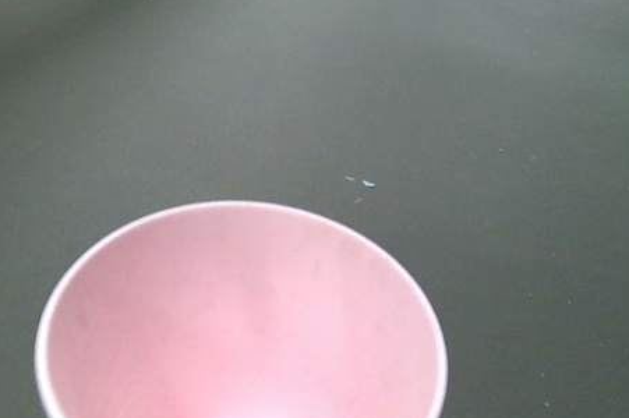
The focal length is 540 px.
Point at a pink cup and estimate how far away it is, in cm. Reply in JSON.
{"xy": [241, 372], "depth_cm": 15.9}
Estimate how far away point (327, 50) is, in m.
0.450
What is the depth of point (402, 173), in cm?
30.9
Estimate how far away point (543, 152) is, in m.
0.355
